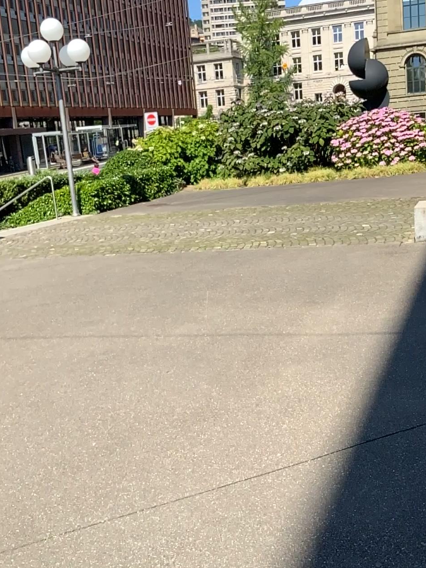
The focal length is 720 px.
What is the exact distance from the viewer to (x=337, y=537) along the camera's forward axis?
8.84 feet

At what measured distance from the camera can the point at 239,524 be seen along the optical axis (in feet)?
9.38

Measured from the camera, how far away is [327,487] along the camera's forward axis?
307 centimetres

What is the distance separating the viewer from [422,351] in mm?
4604

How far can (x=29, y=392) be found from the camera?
15.2ft

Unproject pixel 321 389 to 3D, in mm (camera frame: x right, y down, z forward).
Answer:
(625, 610, 4185)

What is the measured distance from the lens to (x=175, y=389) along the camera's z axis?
443 cm

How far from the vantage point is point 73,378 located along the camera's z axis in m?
4.82

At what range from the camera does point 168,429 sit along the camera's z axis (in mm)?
3826

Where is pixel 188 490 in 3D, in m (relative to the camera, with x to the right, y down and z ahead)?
(-0.10, 0.90, 3.16)

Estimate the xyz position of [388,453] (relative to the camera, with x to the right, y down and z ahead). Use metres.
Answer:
(0.80, 0.77, 3.29)

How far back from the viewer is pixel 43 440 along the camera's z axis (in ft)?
12.6
